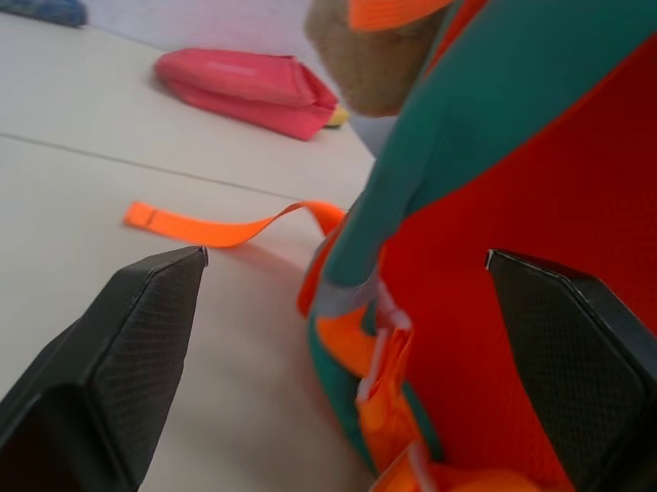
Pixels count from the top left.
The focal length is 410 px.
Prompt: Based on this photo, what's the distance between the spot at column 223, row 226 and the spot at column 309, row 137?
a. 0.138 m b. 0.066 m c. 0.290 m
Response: c

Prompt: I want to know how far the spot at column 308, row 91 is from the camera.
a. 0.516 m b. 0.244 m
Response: a

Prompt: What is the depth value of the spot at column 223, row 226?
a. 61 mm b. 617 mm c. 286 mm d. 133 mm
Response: c

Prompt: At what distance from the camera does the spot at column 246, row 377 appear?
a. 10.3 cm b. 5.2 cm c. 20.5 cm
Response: c

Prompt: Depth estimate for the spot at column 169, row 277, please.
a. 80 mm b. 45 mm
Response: a

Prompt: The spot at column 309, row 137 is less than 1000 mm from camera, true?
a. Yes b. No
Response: a

